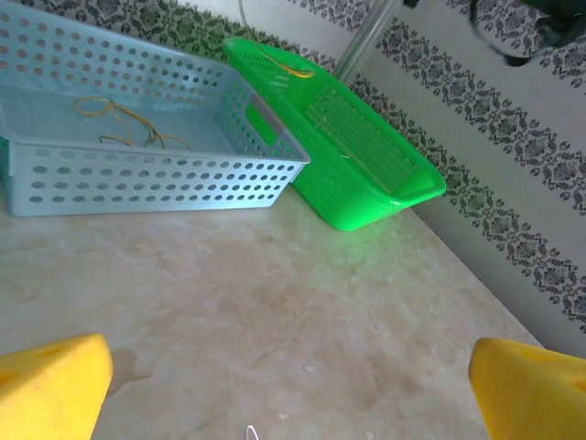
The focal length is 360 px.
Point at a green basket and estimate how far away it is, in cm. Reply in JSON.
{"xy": [373, 169], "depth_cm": 65.6}
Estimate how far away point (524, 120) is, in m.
0.619
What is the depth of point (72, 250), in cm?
28.3
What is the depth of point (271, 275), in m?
0.375
